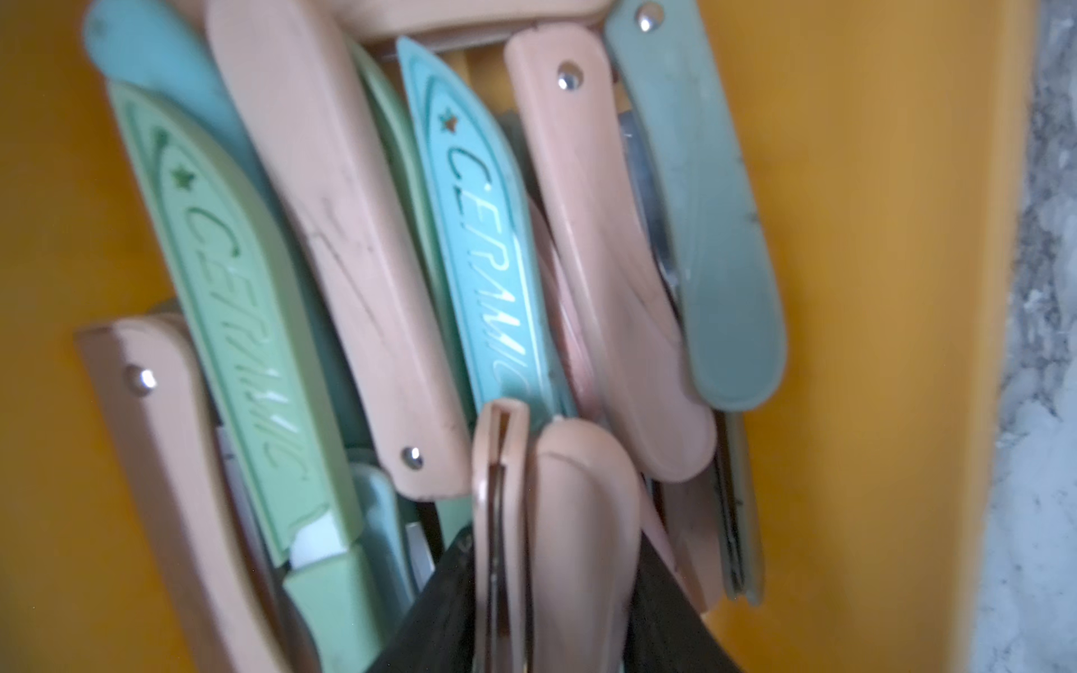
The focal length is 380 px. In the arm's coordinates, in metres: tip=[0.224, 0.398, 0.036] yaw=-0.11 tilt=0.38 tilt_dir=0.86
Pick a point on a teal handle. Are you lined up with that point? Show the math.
Teal handle: at (727, 290)
Spot straight below the gripper: (543, 549)
Gap right in the picture ≈ 0.039 m
Gap up in the picture ≈ 0.061 m
Picture right, in the arm's axes = (cos(yaw), sin(yaw)) = (cos(-0.11), sin(-0.11)) = (0.994, -0.110)
Picture up, in the arm's axes = (-sin(yaw), cos(yaw)) = (0.110, 0.994)
Move = gap right × picture right + gap up × picture up = 0.039 × (0.994, -0.110) + 0.061 × (0.110, 0.994) = (0.045, 0.056) m
Target = tip + move = (0.224, 0.398) + (0.045, 0.056) = (0.269, 0.454) m
Length of the move = √(0.045² + 0.056²) = 0.072 m
Lined up (within 0.02 m)? 0.072 ≥ 0.02, so no
